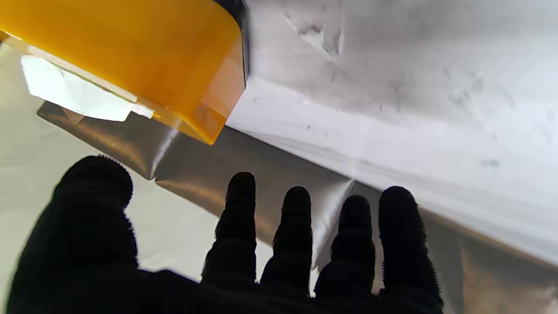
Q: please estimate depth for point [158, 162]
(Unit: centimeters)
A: 52.8 cm
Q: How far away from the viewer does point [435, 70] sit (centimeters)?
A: 12.1 cm
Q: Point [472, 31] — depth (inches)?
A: 3.7 in
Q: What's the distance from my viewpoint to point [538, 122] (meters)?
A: 0.121 m
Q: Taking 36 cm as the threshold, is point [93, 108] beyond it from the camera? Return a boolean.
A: false
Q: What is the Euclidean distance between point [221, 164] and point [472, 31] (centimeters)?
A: 46.5 cm
